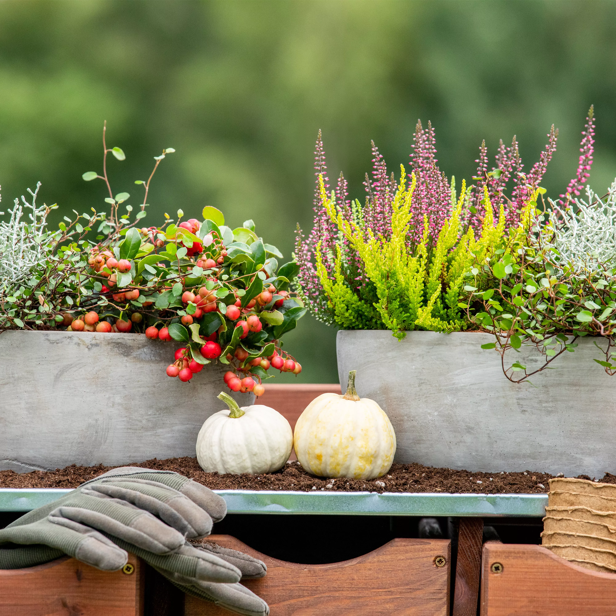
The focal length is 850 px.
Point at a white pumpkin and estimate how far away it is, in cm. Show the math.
Position in the image: (345, 437)
Edges: (296, 426), (394, 448)
Apparent size = √((394 − 296)² + (448 − 426)²) = 100 px
Actual size ≈ 8.7 cm
Distance from the camera = focal length × actual size / apparent size = 850 × 8.7 / 100 = 73.9 cm
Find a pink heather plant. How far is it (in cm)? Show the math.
Position in the image: (422, 211)
Edges: (299, 262), (592, 132)
Apparent size = √((592 − 299)² + (262 − 132)²) = 321 px
Actual size ≈ 31.3 cm
Distance from the camera = focal length × actual size / apparent size = 850 × 31.3 / 321 = 82.9 cm
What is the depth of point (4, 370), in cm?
75.8
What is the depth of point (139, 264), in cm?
75.1
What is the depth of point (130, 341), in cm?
76.1
